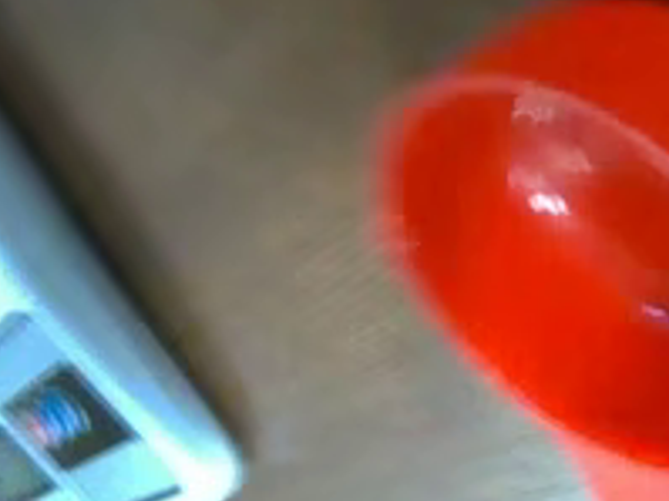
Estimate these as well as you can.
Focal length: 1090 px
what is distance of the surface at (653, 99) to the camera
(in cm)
roughly 10.5 cm
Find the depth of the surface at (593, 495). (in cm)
roughly 18.4 cm
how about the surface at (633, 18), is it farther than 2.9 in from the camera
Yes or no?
yes
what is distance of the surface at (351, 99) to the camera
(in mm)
roughly 184 mm
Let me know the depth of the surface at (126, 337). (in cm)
roughly 26.7 cm
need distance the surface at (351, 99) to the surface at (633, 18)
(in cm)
roughly 7.4 cm
